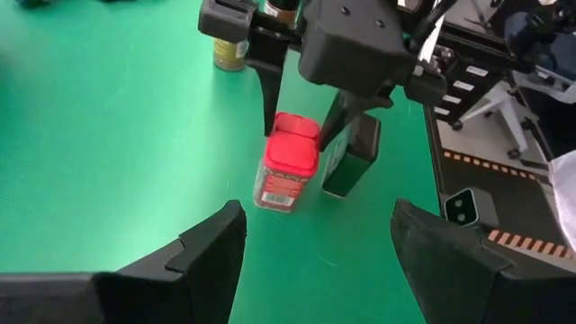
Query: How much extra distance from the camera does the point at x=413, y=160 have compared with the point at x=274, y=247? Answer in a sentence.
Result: The extra depth of the point at x=413, y=160 over the point at x=274, y=247 is 4.5 inches.
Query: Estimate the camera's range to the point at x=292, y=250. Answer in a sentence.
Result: The point at x=292, y=250 lies at roughly 11.5 inches from the camera.
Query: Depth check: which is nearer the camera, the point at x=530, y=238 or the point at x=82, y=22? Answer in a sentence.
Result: Of the point at x=530, y=238 and the point at x=82, y=22, the lower depth value goes to the point at x=82, y=22.
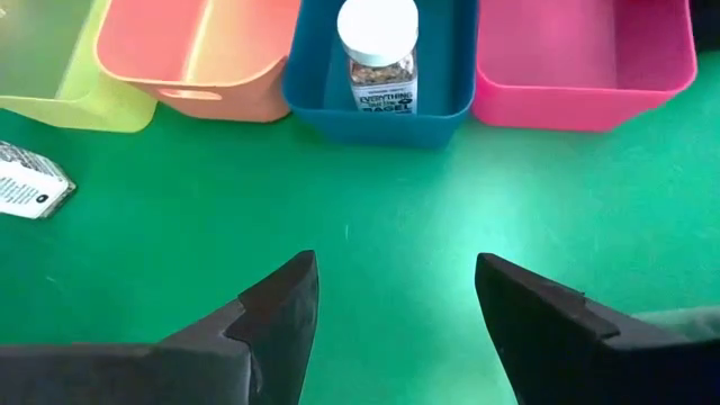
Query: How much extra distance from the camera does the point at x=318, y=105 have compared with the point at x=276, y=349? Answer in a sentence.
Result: The extra depth of the point at x=318, y=105 over the point at x=276, y=349 is 9.5 inches.
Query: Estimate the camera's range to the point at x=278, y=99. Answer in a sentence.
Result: The point at x=278, y=99 lies at roughly 11.0 inches from the camera.
